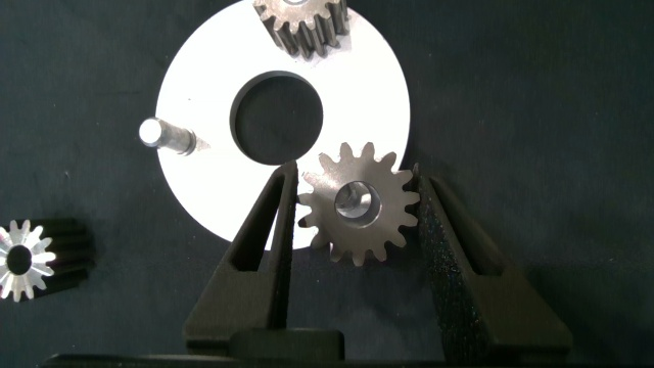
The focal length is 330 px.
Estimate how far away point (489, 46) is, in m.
0.171
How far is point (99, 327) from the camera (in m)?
0.187
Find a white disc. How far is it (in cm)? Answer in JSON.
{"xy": [230, 56], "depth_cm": 17.9}
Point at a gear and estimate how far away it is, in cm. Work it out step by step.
Position in the image: (362, 226)
Edges: (359, 156), (359, 265)
Size in the image = 265 − 156 = 109 px
Actual size ≈ 3.6 cm
Distance = focal length × actual size ÷ size in the image = 330 × 3.6 ÷ 109 = 10.9 cm
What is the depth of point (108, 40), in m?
0.199
